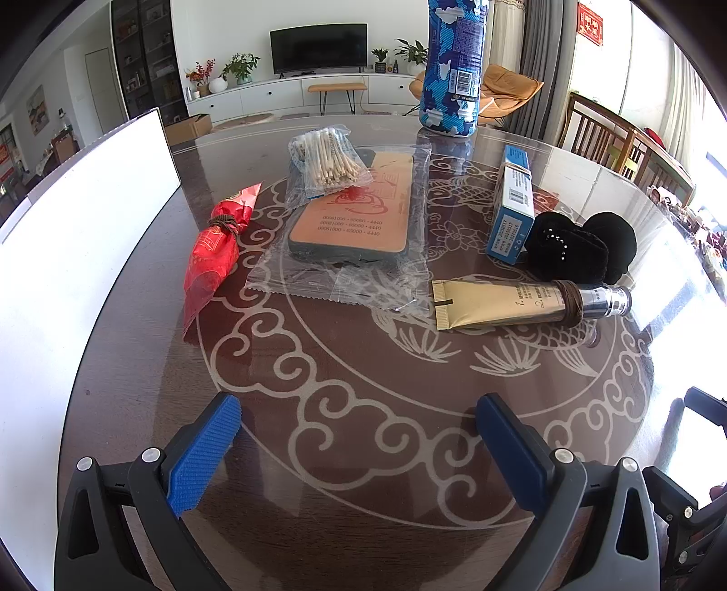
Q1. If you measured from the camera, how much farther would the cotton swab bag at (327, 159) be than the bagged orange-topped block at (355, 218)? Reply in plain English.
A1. The front-to-back separation from the bagged orange-topped block at (355, 218) back to the cotton swab bag at (327, 159) is 0.028 metres.

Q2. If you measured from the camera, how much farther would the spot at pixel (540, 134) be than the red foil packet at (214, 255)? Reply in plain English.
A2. The front-to-back separation from the red foil packet at (214, 255) back to the spot at pixel (540, 134) is 1.491 metres.

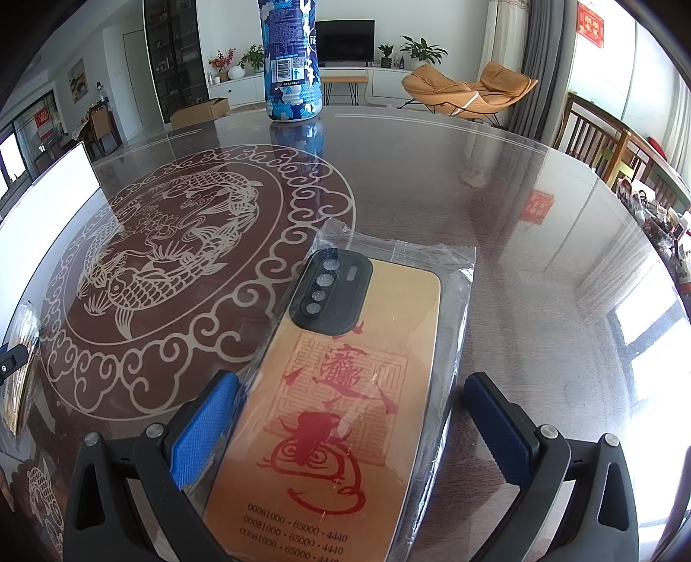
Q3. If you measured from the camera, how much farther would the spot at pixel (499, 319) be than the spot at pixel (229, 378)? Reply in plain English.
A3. The front-to-back separation from the spot at pixel (229, 378) back to the spot at pixel (499, 319) is 0.036 metres.

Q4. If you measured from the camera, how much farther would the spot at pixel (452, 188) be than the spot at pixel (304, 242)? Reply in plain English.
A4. The front-to-back separation from the spot at pixel (304, 242) back to the spot at pixel (452, 188) is 0.046 metres.

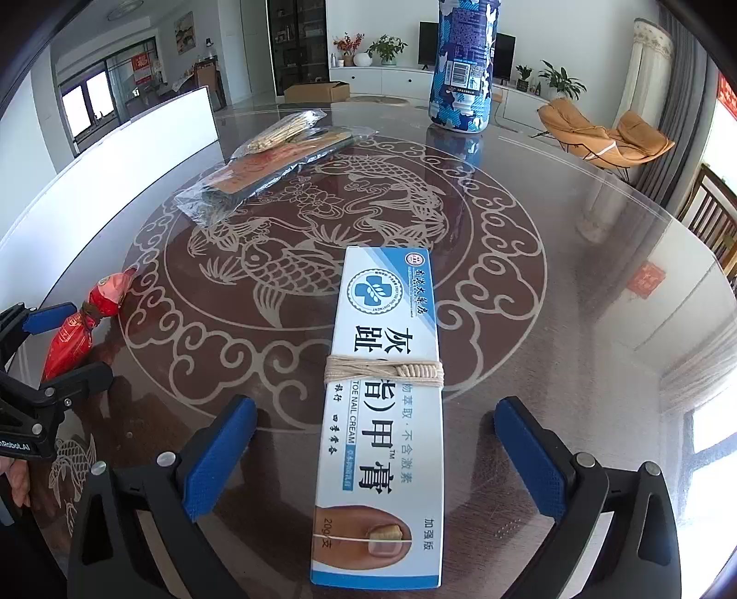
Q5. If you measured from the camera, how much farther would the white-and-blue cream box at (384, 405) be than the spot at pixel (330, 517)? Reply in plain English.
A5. The front-to-back separation from the spot at pixel (330, 517) back to the white-and-blue cream box at (384, 405) is 0.022 metres.

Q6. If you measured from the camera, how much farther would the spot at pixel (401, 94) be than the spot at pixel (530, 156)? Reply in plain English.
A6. The front-to-back separation from the spot at pixel (530, 156) back to the spot at pixel (401, 94) is 1.839 metres.

